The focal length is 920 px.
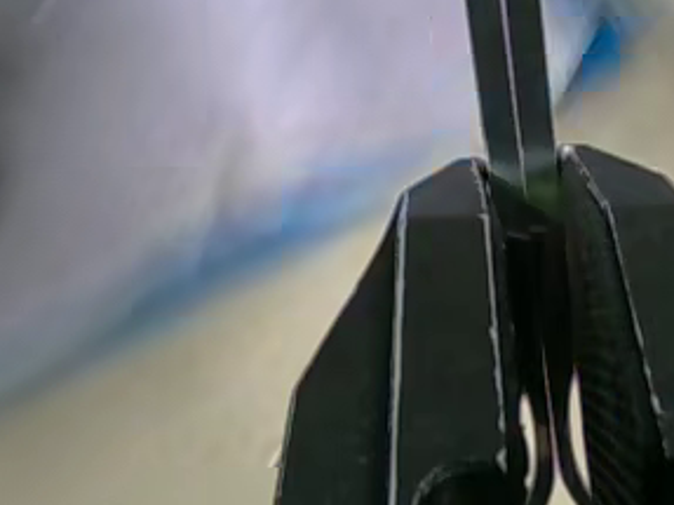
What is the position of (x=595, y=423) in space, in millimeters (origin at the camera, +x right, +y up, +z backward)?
(20, -13, -72)

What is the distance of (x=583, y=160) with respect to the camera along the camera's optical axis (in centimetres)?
8.4

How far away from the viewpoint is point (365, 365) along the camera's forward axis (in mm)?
68

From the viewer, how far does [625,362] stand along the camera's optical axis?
64 millimetres

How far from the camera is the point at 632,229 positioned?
0.073 m

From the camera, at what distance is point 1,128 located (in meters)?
0.208

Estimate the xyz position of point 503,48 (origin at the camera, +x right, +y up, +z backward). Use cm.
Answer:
(1.7, 2.1, -9.4)

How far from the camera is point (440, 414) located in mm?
62

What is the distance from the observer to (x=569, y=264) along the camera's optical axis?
0.271 feet

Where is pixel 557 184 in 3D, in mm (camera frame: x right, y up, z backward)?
(22, 7, -89)

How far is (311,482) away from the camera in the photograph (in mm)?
62

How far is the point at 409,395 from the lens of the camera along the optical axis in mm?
63
